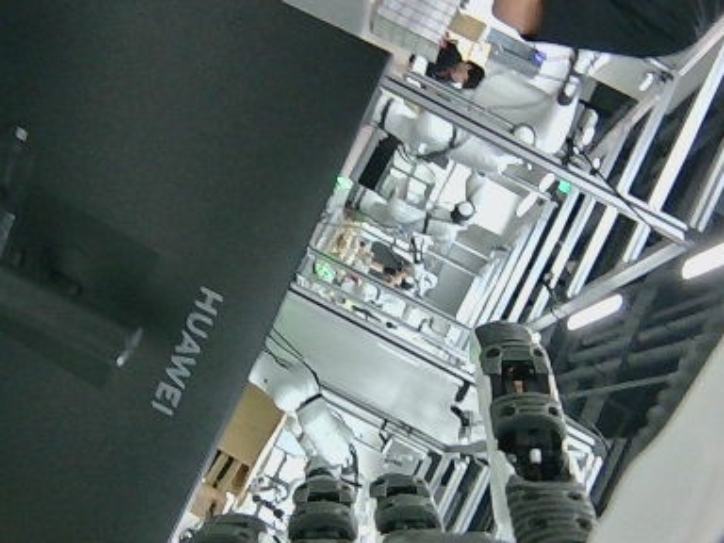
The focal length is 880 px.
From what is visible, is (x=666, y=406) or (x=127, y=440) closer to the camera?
(x=666, y=406)

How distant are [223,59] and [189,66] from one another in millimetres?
25

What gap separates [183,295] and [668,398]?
579 millimetres

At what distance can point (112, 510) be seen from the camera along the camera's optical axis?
675mm

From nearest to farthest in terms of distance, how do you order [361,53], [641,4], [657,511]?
[657,511] → [361,53] → [641,4]

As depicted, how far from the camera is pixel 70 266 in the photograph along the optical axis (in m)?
0.655

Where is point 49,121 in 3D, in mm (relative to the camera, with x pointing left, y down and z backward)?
(230, -110, -649)

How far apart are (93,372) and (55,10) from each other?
0.265m

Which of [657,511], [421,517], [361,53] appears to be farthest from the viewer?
[361,53]

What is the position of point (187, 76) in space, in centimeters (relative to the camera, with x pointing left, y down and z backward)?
(12.3, -13.8, -62.6)

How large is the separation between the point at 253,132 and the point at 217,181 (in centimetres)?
4.3

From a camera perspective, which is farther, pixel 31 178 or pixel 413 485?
pixel 31 178

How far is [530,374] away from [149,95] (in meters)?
0.487

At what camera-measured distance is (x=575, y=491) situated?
18.0cm

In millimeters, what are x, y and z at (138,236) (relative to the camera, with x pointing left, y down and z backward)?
(164, -25, -642)

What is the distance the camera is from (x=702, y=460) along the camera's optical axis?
7.3cm

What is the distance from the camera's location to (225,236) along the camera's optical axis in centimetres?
63.1

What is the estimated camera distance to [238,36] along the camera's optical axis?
61.6cm

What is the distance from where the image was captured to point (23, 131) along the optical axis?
0.656 meters

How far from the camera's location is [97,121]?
0.641 m

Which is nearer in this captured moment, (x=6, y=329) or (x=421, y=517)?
(x=421, y=517)

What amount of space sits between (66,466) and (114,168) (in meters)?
0.238

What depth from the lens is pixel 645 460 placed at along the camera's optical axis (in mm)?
79
